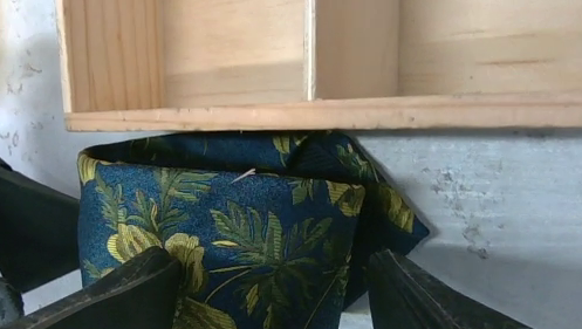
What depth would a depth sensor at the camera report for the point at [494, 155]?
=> 5.8 in
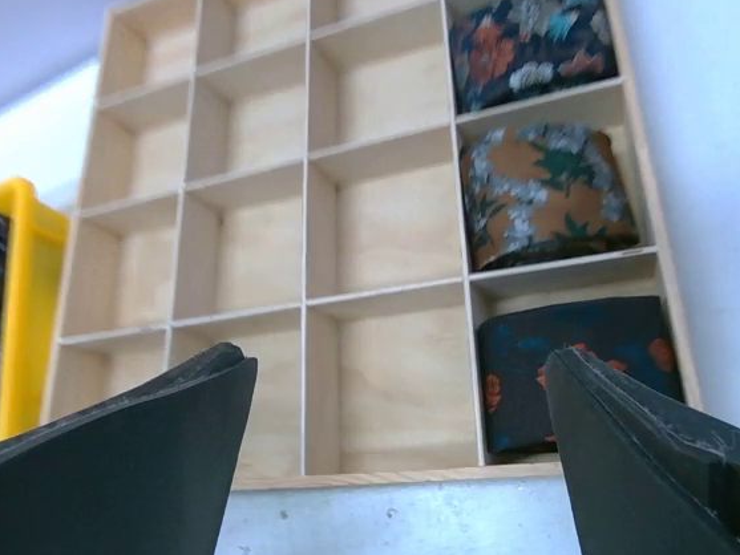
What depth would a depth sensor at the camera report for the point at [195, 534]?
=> 4.5 in
